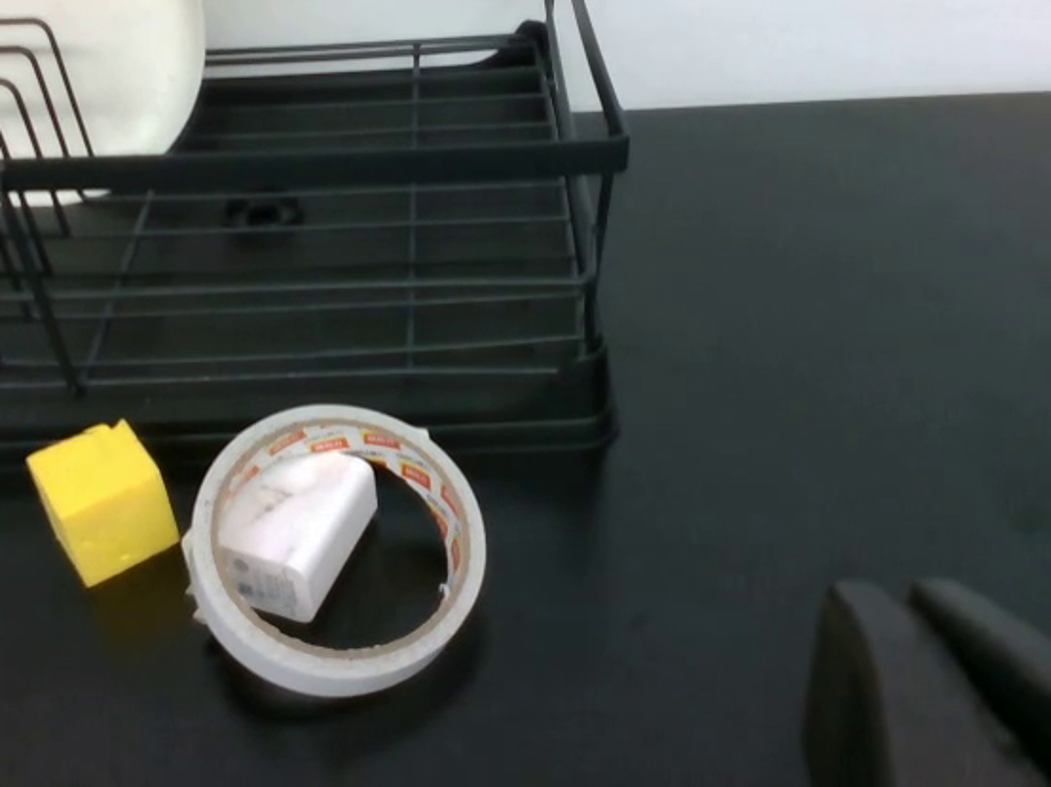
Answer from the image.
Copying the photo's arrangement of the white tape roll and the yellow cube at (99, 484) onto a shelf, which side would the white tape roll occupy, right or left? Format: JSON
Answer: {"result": "right"}
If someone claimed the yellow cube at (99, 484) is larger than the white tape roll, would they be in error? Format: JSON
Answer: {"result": "yes"}
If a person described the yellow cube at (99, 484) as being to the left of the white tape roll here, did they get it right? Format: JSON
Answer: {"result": "yes"}
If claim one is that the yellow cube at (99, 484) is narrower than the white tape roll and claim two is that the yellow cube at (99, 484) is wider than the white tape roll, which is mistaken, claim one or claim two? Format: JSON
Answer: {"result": "claim two"}
